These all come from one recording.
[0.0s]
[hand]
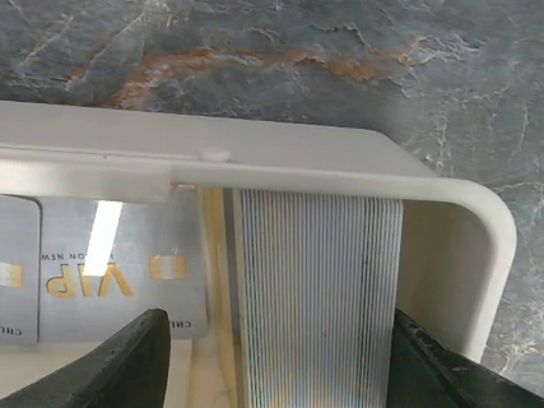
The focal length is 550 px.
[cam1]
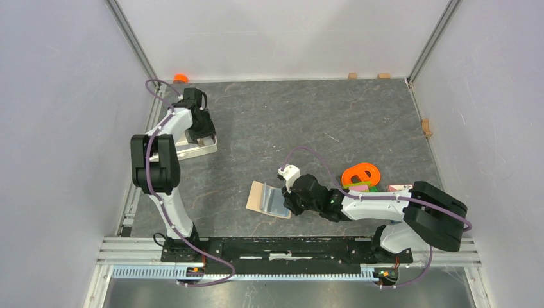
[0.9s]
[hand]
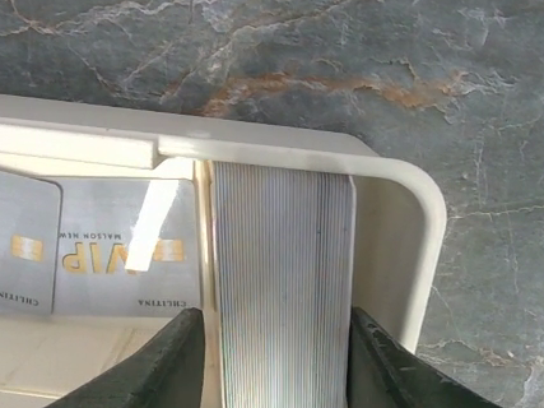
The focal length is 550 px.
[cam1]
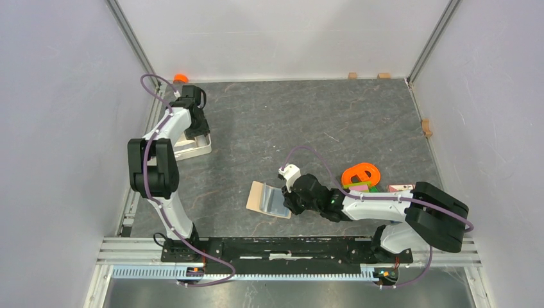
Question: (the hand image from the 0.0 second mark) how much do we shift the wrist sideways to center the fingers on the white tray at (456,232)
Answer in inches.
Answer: 1.6 inches to the right, approximately.

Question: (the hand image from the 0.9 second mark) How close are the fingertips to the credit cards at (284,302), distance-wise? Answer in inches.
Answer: I estimate 0.6 inches.

